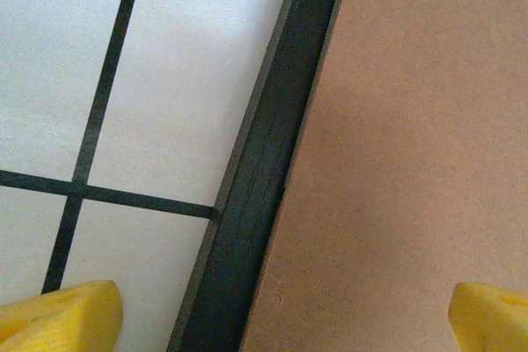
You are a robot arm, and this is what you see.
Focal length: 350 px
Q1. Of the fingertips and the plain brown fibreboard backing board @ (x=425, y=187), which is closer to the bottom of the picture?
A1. the fingertips

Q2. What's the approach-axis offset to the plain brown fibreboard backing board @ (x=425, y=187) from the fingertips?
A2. 65 millimeters

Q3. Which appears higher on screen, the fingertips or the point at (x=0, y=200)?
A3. the point at (x=0, y=200)

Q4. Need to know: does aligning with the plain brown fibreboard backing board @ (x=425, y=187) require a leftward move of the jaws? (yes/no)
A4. no

